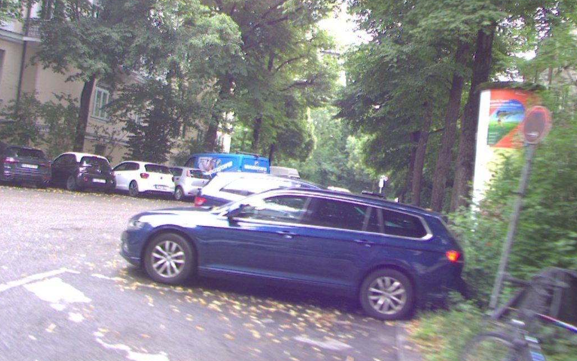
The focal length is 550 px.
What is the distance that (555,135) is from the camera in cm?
635

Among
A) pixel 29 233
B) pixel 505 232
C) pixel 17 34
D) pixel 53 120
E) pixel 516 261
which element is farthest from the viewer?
pixel 17 34

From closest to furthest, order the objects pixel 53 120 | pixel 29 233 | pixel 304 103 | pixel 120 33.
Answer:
pixel 29 233 < pixel 120 33 < pixel 53 120 < pixel 304 103

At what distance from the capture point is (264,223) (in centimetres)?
698

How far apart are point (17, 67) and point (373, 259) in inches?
1069

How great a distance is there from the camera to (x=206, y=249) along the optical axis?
7.01 meters

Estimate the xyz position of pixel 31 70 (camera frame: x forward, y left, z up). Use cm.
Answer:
(2921, 1314, 541)

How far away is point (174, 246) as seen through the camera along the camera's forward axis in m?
7.10

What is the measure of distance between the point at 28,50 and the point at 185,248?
25991 mm

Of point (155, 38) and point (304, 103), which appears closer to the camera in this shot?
point (155, 38)

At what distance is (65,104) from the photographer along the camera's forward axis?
29.1m

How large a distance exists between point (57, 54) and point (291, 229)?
65.6 ft

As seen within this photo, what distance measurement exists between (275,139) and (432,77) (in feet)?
75.6

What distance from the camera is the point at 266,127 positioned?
45167mm

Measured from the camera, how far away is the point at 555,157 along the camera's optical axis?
23.9ft

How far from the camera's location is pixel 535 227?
6.34 meters

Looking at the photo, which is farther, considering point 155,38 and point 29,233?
point 155,38

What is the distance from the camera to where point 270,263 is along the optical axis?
6915 millimetres

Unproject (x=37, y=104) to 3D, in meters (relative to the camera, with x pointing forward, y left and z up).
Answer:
(23.61, 10.34, 3.02)

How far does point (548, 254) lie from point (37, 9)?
28.9m

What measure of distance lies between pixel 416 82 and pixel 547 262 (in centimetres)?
1518

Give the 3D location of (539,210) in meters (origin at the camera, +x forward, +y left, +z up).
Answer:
(6.79, -3.18, -0.36)
